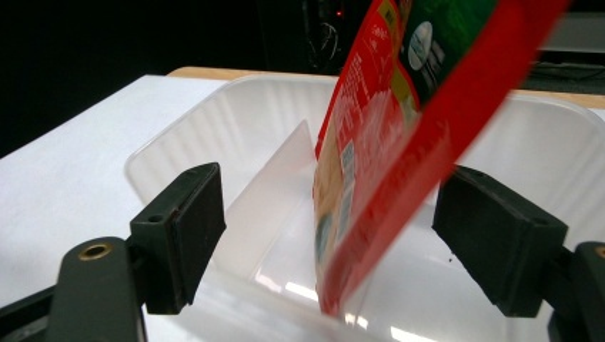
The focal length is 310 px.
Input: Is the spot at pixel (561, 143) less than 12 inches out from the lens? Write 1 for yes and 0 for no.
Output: 1
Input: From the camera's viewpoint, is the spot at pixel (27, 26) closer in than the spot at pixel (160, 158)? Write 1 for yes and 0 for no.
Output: 0
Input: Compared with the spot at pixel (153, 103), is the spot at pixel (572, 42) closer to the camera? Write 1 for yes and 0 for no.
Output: 0
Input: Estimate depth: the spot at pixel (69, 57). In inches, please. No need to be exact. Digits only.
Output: 32
